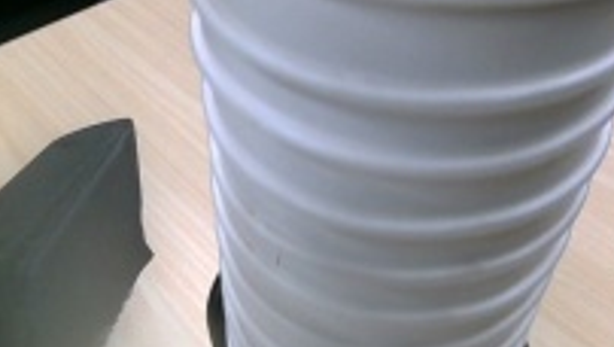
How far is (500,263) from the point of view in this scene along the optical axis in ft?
0.411

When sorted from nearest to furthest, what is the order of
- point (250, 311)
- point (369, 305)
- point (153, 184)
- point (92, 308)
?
point (92, 308) < point (369, 305) < point (250, 311) < point (153, 184)

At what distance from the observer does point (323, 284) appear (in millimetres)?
132

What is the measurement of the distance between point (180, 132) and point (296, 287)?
1.091ft

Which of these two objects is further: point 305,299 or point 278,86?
point 305,299

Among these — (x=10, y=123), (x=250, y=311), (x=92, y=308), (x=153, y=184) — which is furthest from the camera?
(x=10, y=123)

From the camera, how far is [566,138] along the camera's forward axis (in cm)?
8.9

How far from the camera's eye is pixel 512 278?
0.132 metres

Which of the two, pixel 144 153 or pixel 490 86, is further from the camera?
pixel 144 153

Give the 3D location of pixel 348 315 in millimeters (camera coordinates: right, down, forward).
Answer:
(8, 28, 136)

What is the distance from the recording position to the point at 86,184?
0.080m

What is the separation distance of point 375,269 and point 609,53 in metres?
0.061

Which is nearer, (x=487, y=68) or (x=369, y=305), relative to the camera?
(x=487, y=68)

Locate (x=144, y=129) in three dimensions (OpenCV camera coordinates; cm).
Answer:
(-11.2, -3.1, 45.7)

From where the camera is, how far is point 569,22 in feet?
0.262

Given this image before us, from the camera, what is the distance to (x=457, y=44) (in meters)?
0.088

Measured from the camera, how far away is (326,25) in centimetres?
8.4

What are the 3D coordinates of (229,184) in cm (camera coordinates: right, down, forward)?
(-1.5, 0.2, 13.4)

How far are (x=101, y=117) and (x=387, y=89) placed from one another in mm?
405

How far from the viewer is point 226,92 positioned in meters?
0.115

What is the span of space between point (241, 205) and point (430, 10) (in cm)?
6.3

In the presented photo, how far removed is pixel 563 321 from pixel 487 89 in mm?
292

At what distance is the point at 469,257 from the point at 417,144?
1.25 inches
